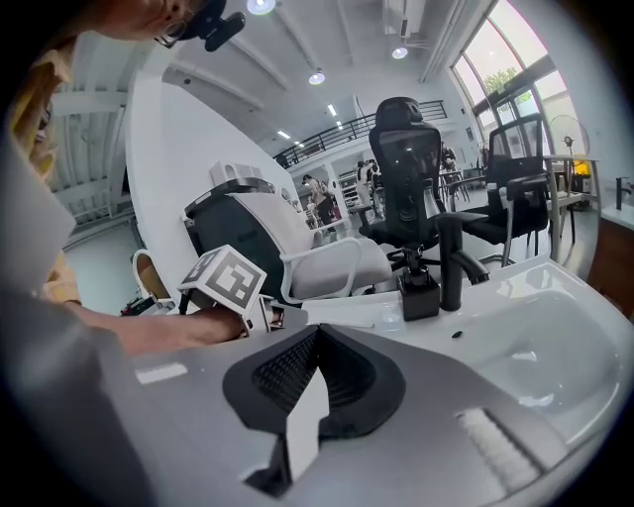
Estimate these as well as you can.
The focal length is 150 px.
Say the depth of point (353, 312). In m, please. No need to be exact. Point (353, 312) sits about 0.32 m away.
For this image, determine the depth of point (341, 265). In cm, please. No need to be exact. 61 cm.
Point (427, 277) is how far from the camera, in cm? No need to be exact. Close to 22 cm.
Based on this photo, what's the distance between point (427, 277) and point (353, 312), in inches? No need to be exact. approx 7 in
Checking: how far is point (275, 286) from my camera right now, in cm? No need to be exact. Estimated at 88 cm.
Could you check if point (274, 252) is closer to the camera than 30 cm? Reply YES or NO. NO
